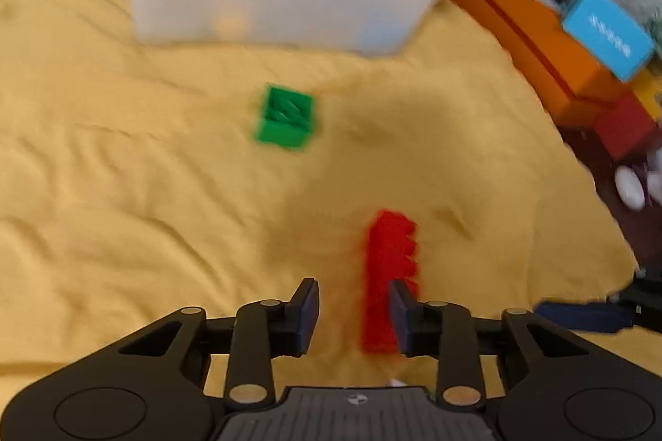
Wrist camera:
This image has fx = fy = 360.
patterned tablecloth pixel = not in view
